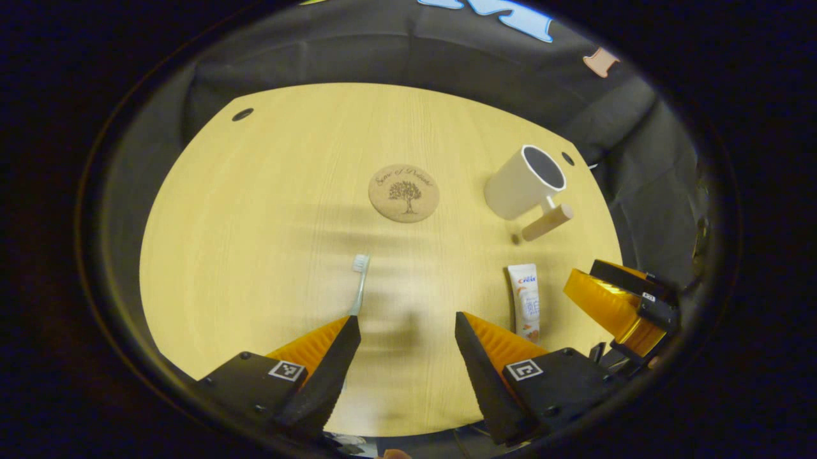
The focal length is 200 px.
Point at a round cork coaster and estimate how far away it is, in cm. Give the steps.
Position in the image: (404, 192)
Edge pixels: (369, 193), (438, 193)
Size in pixels = 438 - 369 = 69 px
Actual size ~ 9.5 cm
Distance = focal length * actual size / size in pixels = 200 * 9.5 / 69 = 27.5 cm
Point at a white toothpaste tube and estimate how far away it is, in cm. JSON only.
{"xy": [523, 271], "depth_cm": 24.6}
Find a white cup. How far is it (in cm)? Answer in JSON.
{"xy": [523, 187], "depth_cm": 21.8}
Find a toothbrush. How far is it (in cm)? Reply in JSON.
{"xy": [361, 259], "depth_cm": 22.5}
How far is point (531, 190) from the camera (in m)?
0.213
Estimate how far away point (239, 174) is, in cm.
23.0
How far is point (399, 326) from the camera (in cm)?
20.9
